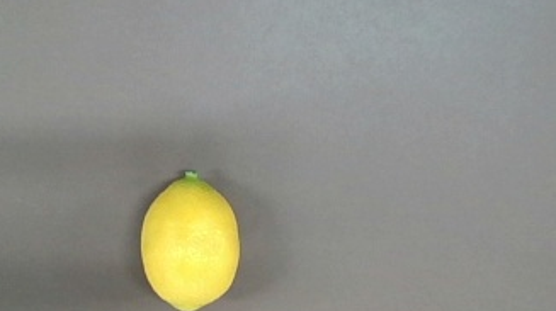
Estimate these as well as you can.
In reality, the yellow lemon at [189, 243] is 7.5 centimeters wide.
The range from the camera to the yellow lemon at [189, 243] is 41.7 centimeters.
